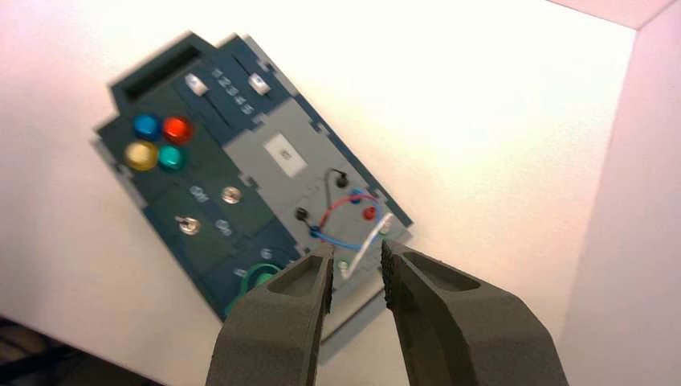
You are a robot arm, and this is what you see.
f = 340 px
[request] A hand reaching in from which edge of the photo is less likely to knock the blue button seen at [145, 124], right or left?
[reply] Right.
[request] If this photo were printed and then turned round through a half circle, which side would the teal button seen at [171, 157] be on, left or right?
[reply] Right.
